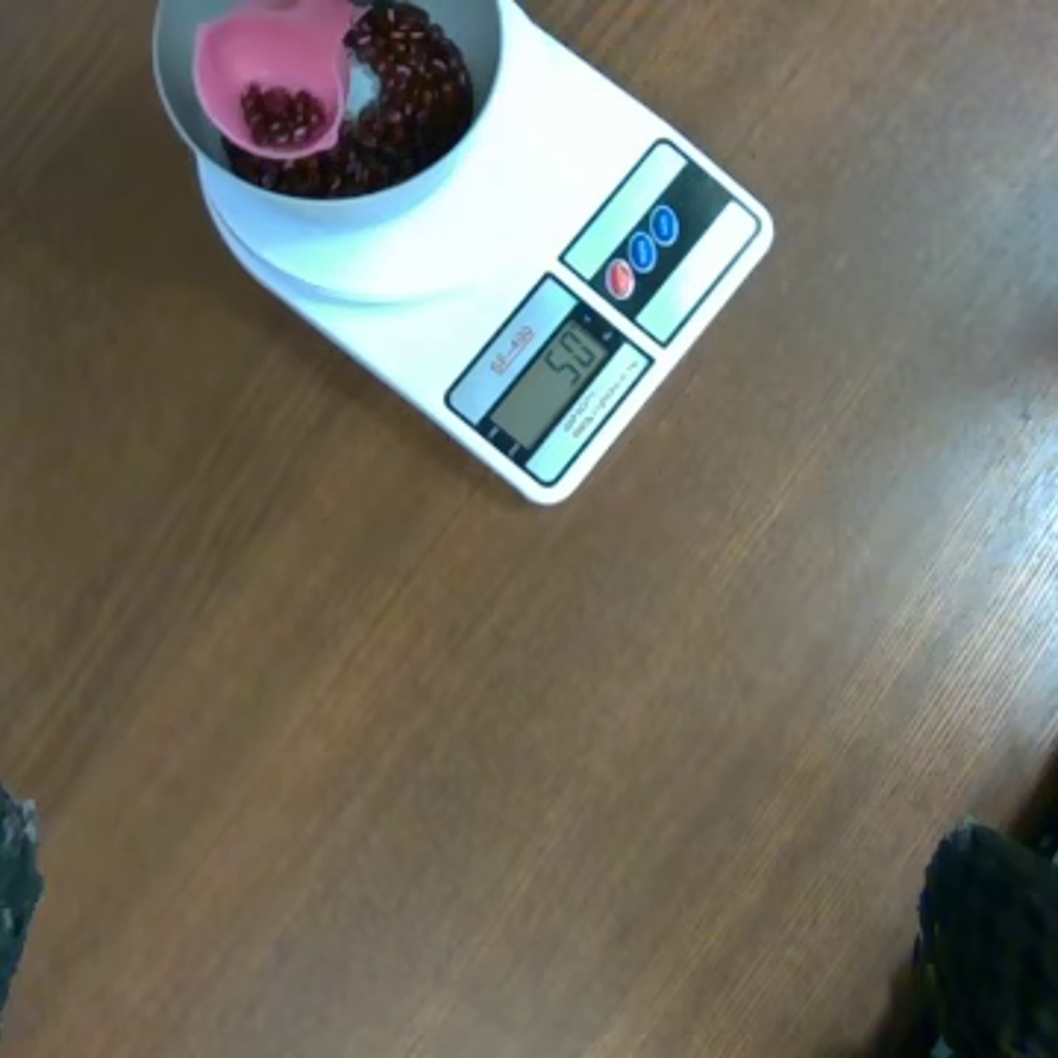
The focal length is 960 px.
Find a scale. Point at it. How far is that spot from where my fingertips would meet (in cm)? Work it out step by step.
Where the fingertips would meet: at (485, 867), depth ~ 9.5 cm
Scale: at (524, 298), depth ~ 37.7 cm
Ahead = object depth - fingertip depth = 37.7 - 9.5 = 28.2 cm
Right of the fingertips ~ 1.2 cm
Down from the fingertips ~ -12.5 cm
Total distance = sqrt(ahead**2 + right**2 + down**2) = sqrt(28.2**2 + 1.2**2 + (-12.5)**2) = 30.9 cm
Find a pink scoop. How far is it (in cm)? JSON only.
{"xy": [254, 54], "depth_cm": 34.7}
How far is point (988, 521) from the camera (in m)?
0.39
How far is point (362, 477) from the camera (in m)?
0.39
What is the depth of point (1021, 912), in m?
0.08
